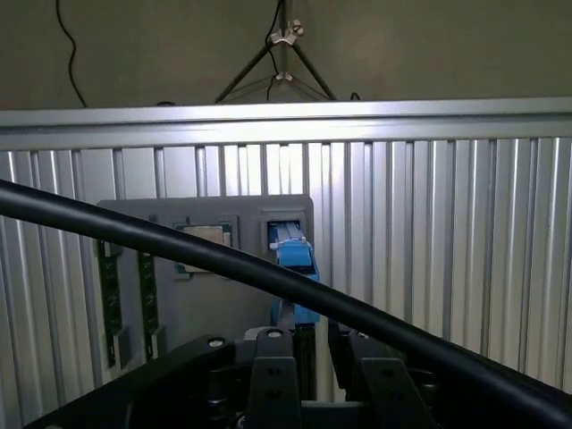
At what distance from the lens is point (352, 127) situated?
1.094ft

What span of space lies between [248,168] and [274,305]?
13.1 cm

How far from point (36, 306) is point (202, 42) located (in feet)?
3.407

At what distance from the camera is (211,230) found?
12.59 inches

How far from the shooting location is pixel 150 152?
0.332 meters

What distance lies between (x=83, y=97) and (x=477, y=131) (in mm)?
1215

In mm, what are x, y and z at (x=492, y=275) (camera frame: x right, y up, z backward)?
(206, -57, -349)

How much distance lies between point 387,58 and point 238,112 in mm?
1054

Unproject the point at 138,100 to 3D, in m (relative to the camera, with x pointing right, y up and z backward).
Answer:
(-0.485, 0.387, -1.148)

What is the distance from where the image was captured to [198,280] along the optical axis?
340mm

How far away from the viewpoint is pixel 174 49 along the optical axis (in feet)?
3.753

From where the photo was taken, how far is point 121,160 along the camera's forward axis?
1.097 feet

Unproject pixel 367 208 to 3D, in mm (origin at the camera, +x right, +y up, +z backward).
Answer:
(79, 9, -341)

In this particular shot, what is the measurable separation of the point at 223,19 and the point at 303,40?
271 mm

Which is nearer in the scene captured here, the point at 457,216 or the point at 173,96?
the point at 457,216

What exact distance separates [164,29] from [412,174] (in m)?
1.115

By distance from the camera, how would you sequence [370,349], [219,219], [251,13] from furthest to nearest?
[251,13]
[219,219]
[370,349]

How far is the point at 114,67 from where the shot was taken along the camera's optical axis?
44.95 inches

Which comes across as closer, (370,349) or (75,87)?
(370,349)

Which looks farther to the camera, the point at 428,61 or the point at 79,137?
the point at 428,61

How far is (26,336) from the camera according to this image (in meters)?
0.350

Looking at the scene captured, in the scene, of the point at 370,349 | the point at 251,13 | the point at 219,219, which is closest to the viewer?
the point at 370,349

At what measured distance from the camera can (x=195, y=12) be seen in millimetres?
1137
